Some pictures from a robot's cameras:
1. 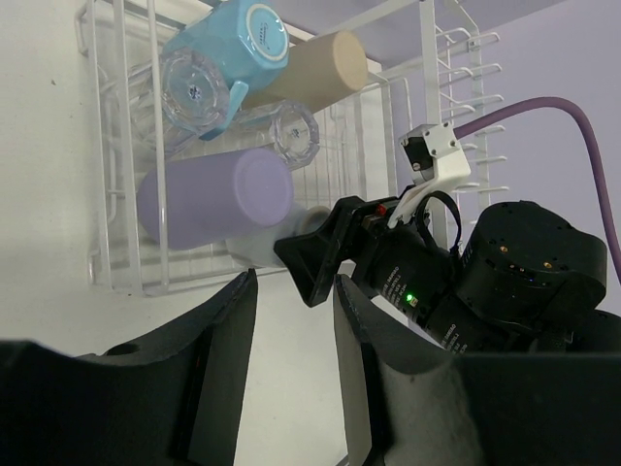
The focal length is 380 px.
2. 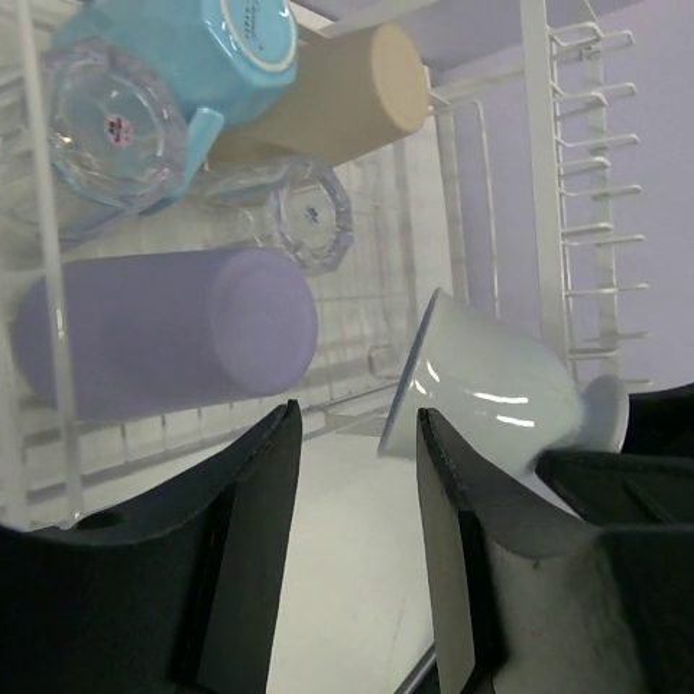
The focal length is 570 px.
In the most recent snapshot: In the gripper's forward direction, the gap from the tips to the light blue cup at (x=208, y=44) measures 0.170 meters.
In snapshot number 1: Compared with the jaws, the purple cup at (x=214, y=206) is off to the left.
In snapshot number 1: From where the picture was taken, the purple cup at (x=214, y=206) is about 0.283 meters away.
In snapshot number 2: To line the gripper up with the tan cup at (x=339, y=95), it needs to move 0.020 meters left.
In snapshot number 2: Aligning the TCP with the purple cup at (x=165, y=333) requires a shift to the left.
